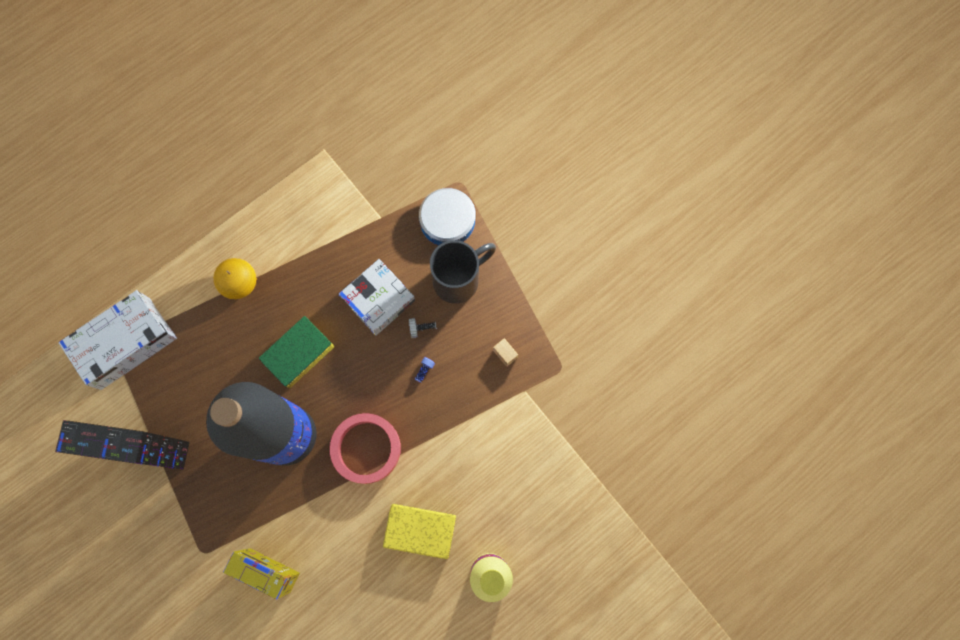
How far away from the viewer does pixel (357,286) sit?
1.220 metres.
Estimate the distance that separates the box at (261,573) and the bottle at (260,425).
0.250 metres.
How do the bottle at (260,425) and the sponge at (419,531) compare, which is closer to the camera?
The bottle.
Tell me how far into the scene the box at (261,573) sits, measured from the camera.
1.075 metres.
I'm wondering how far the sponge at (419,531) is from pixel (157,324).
0.477 metres.
